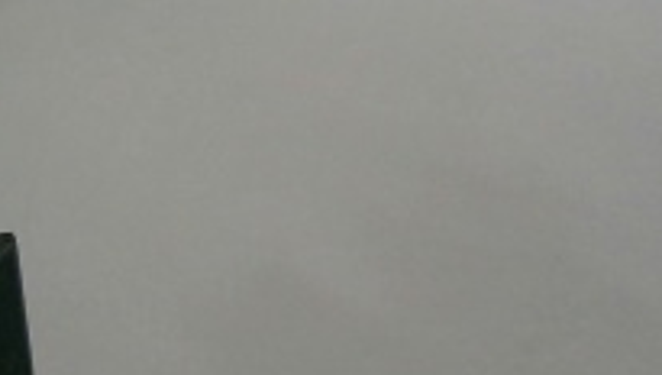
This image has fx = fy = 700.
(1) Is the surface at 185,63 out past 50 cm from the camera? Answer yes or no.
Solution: No.
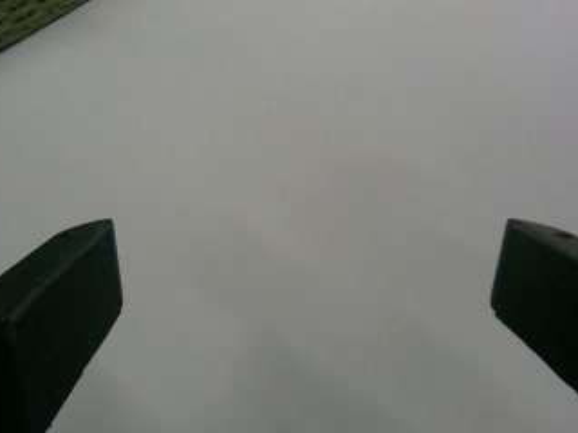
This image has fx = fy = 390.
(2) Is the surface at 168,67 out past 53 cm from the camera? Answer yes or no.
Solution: No.
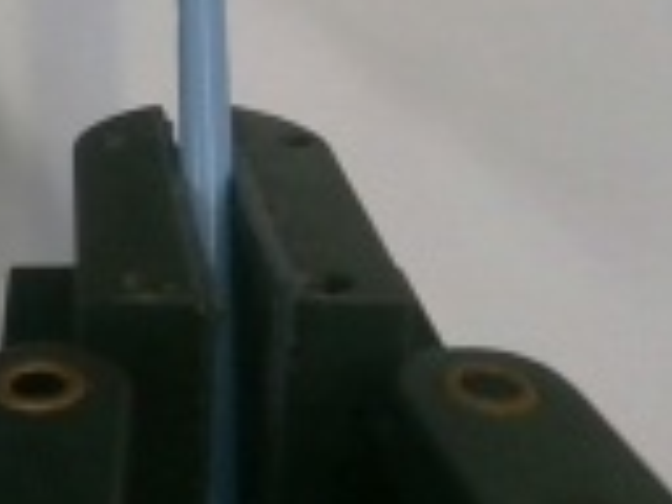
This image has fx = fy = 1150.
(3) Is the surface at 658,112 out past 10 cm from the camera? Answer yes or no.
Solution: Yes.
